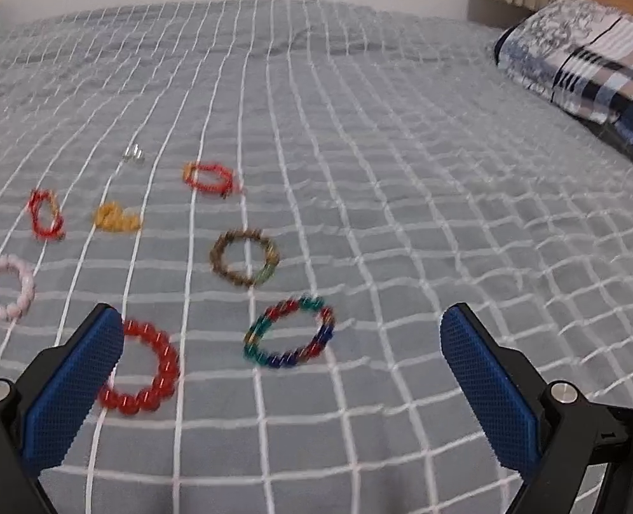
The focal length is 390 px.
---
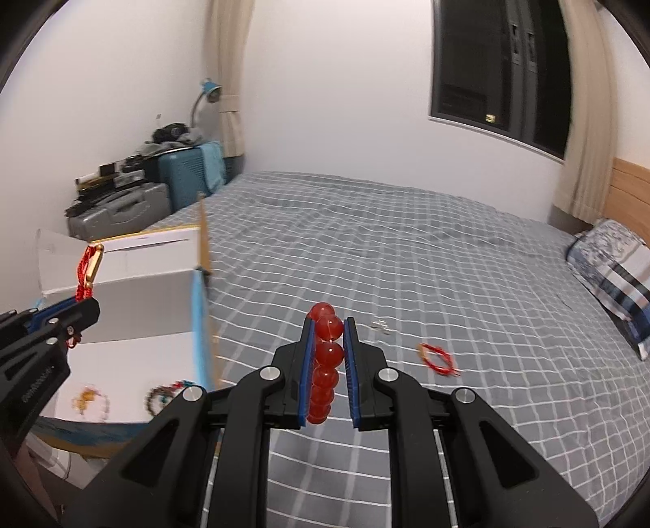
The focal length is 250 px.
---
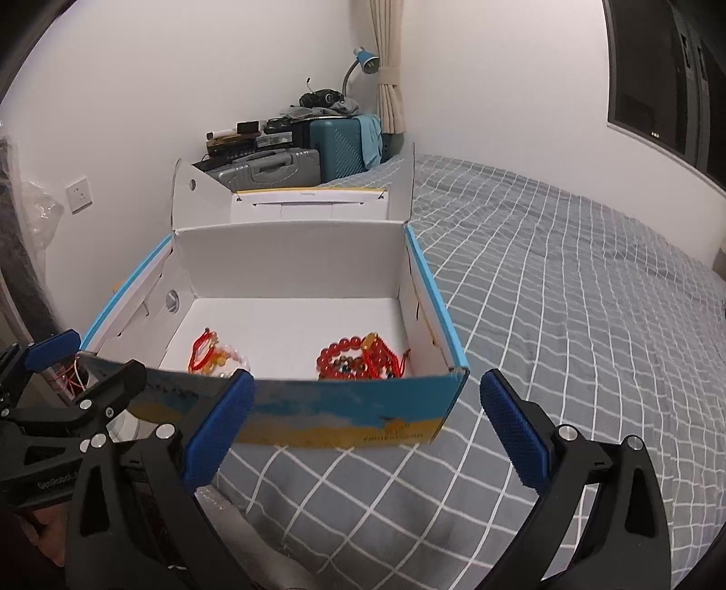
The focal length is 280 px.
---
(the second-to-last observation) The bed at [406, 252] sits 72.5 cm from the camera.
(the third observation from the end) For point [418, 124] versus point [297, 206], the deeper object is point [418, 124].
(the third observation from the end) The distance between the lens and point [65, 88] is 62.5 cm.
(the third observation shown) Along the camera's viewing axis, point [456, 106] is 102.0 cm out.
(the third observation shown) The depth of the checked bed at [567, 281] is 50.3 cm.
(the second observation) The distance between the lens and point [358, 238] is 78.5 cm.
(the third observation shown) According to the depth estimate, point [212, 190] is 43.9 cm from the camera.
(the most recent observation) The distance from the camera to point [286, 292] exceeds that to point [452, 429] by 15.0 cm.
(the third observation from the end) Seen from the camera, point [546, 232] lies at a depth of 38.2 cm.
